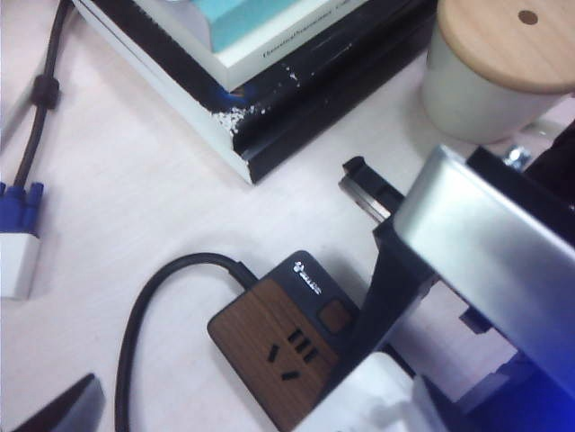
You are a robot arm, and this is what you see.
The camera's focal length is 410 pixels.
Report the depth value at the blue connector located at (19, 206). 10.2 inches
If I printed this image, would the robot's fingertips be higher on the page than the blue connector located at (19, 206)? no
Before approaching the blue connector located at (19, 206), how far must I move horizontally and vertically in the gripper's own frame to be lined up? left by 6.6 inches / down by 1.6 inches
